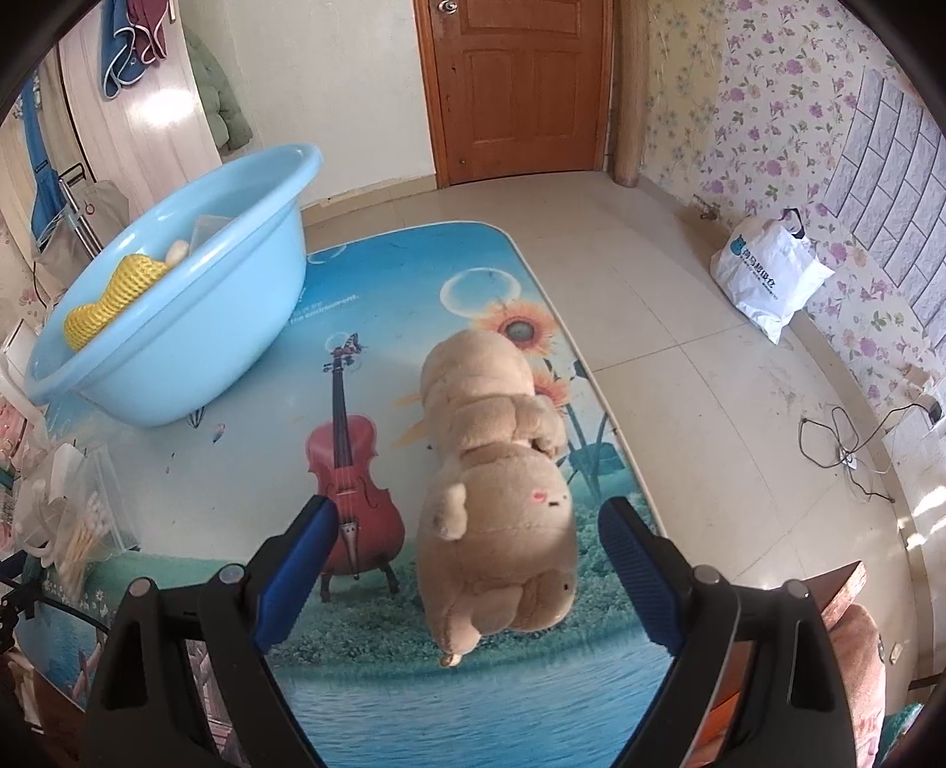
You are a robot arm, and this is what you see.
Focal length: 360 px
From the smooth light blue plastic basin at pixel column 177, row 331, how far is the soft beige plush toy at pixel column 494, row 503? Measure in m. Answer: 0.150
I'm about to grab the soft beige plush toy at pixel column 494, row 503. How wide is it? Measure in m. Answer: 0.042
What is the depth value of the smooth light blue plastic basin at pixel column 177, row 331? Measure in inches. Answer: 4.7
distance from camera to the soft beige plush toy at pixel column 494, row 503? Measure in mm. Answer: 92
